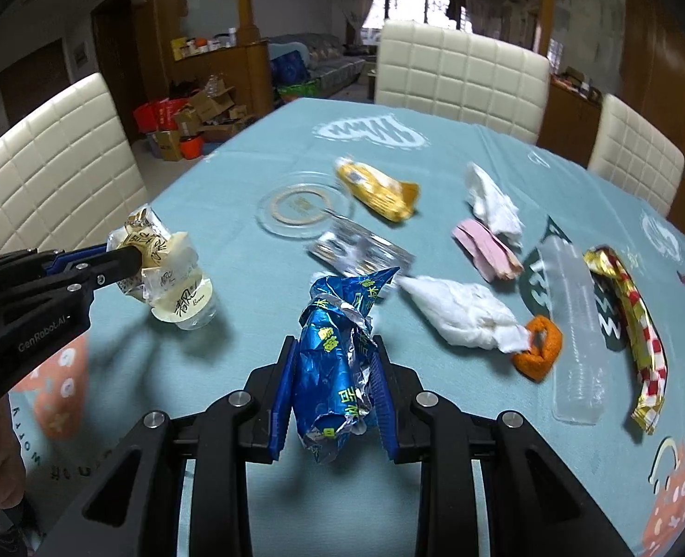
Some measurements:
distance camera to the point at (379, 259) - 8.0 inches
estimated depth of the point at (413, 242) - 8.9 inches
lens-to-point at (415, 354) distance - 6.4 inches
depth order the point at (401, 336) vs the point at (372, 351) - farther - the point at (401, 336)
